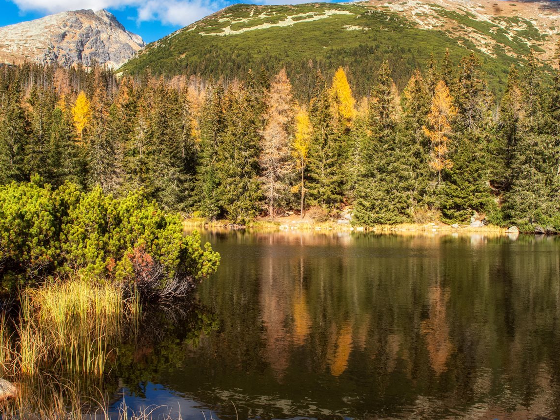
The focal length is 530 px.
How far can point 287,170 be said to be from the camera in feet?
218

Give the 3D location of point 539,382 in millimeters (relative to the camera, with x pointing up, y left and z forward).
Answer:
(-4161, -6250, 12394)

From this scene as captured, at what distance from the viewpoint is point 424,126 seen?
209ft

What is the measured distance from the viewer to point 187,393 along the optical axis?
11926mm

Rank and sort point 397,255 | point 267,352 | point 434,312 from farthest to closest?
point 397,255
point 434,312
point 267,352

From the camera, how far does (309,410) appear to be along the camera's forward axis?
35.7 ft

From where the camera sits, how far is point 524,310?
65.4 feet

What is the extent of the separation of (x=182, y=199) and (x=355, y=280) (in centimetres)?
4892

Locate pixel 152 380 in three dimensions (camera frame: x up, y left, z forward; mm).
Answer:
(-4094, 3029, 12788)

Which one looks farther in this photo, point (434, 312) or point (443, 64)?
point (443, 64)

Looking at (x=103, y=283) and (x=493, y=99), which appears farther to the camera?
(x=493, y=99)

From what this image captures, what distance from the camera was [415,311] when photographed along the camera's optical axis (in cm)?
1980

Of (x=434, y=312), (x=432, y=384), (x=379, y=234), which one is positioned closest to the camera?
(x=432, y=384)

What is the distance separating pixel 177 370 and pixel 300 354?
3.43m

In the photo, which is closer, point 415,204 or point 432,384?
point 432,384

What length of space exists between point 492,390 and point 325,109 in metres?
59.0

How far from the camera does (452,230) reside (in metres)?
59.8

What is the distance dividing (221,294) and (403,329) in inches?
355

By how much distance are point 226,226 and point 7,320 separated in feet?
166

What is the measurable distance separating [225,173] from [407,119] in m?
23.7

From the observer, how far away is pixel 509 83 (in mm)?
68542

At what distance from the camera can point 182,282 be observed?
21.1 metres

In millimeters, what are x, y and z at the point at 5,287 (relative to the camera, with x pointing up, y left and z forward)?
(-2280, 8035, 15900)
